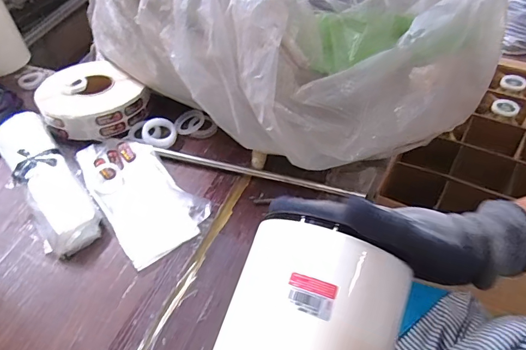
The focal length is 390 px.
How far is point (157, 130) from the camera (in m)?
0.694
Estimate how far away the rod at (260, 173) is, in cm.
64.1
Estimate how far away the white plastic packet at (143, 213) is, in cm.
63.1
